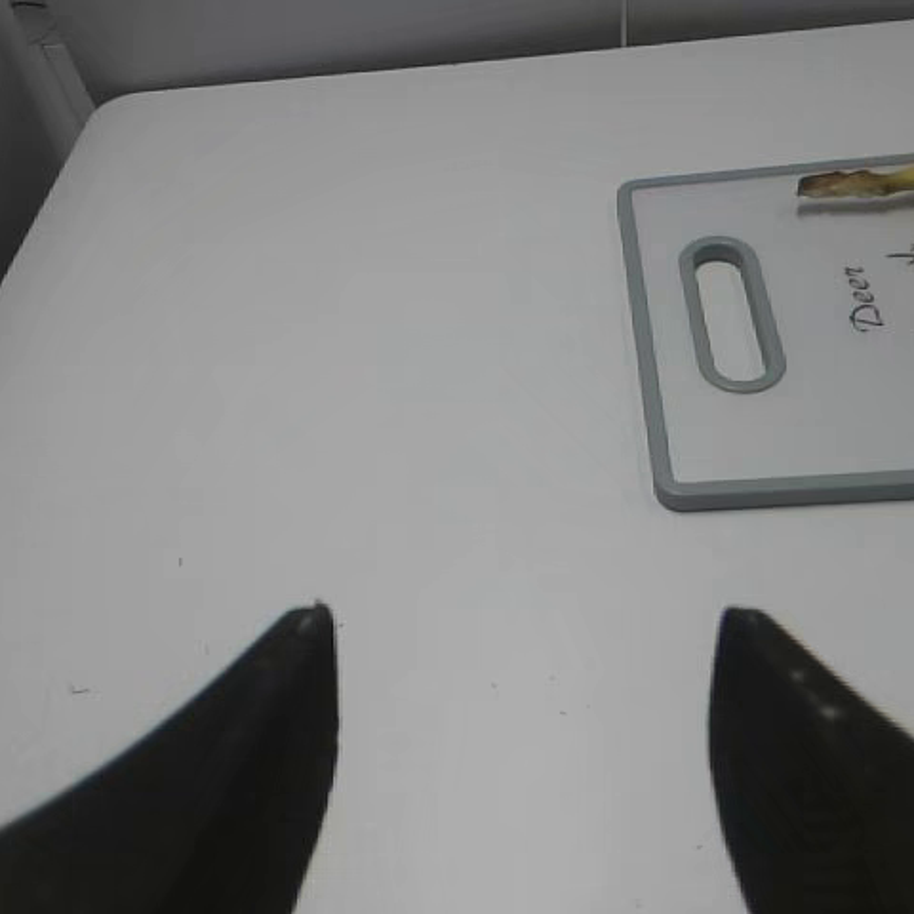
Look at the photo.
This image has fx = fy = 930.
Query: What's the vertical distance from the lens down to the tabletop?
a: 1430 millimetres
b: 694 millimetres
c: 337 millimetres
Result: c
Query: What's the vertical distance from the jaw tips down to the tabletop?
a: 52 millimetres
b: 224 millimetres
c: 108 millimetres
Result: b
